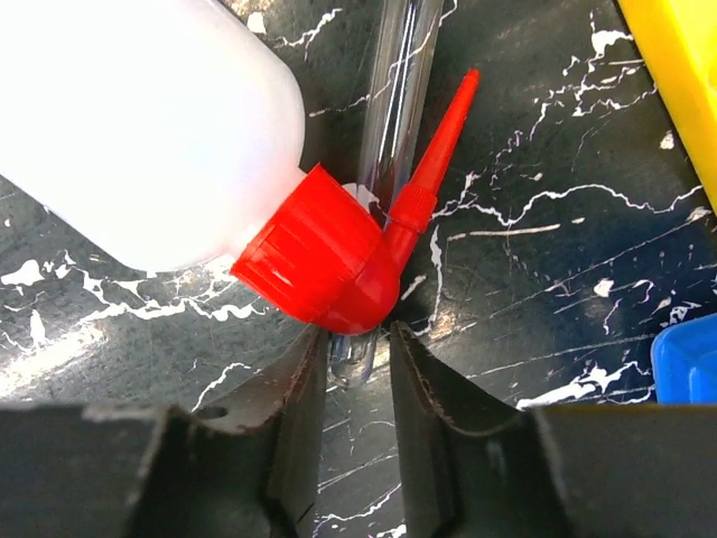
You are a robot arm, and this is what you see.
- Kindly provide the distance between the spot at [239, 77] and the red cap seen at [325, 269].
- 42 mm
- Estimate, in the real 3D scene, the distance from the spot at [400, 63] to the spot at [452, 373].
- 86 mm
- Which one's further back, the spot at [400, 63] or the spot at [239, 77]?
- the spot at [400, 63]
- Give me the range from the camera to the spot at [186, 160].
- 84 mm
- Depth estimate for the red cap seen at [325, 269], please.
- 98 mm
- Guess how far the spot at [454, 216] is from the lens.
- 139 mm
